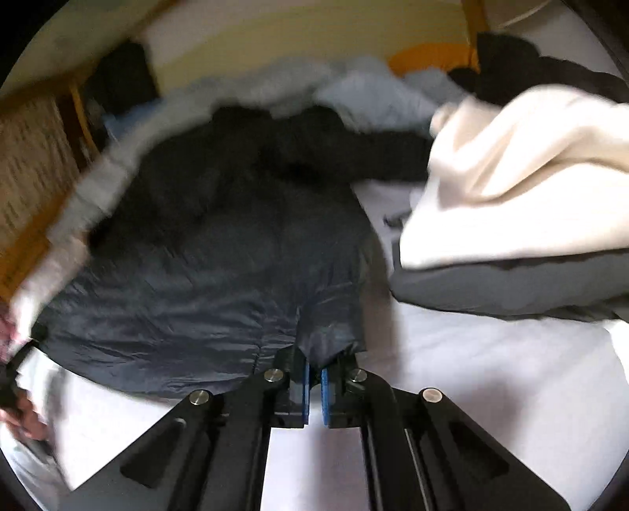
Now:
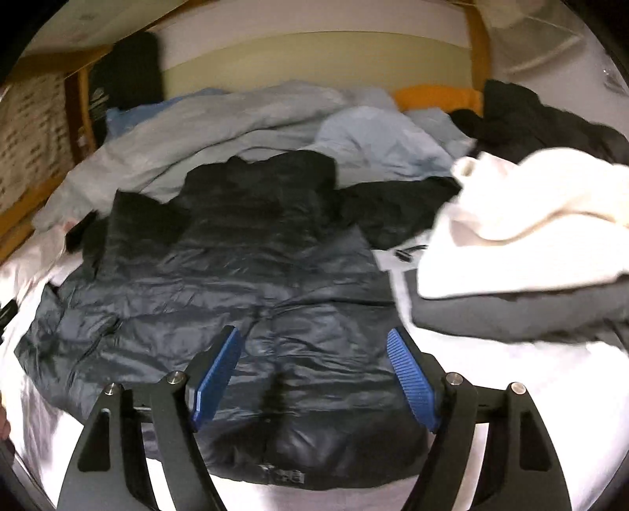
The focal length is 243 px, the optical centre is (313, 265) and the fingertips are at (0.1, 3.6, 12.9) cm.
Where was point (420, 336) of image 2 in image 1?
[401, 312]
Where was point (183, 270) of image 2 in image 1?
[173, 259]
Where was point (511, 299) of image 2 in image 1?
[506, 268]
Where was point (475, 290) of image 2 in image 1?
[461, 258]
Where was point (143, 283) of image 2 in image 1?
[138, 281]
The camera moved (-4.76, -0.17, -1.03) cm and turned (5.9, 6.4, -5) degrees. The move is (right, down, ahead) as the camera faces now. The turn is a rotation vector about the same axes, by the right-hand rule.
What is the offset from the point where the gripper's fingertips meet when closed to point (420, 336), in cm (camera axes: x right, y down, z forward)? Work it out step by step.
Same point in image 1: (401, 312)
Lens distortion: too large to triangulate
Estimated depth ≈ 18.8 cm
Right of the camera ≈ 9.2 cm
Down from the camera ≈ 6.1 cm
From the fingertips = (right, down, depth) - fingertips = (9.2, 6.1, 18.8) - (0.1, 3.6, 12.9) = (9.1, 2.5, 5.9) cm
Between the fingers? no
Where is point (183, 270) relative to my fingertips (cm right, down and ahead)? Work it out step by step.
Same point in image 1: (173, 259)
Lens distortion: too large to triangulate
Estimated depth ≈ 27.0 cm
Right of the camera ≈ -16.1 cm
Down from the camera ≈ 0.6 cm
From the fingertips = (right, down, depth) - fingertips = (-16.1, 0.6, 27.0) - (0.1, 3.6, 12.9) = (-16.2, -3.0, 14.1) cm
Between the fingers? no
